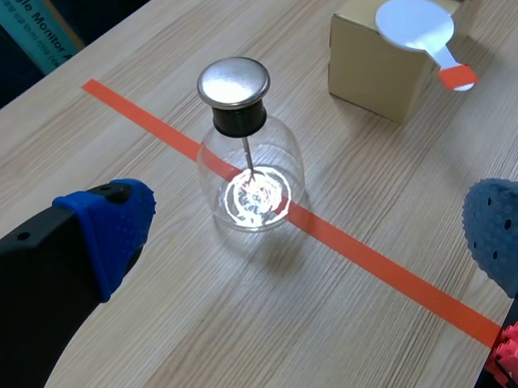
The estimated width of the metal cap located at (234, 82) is 48 mm.
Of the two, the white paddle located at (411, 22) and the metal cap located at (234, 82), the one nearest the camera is the metal cap.
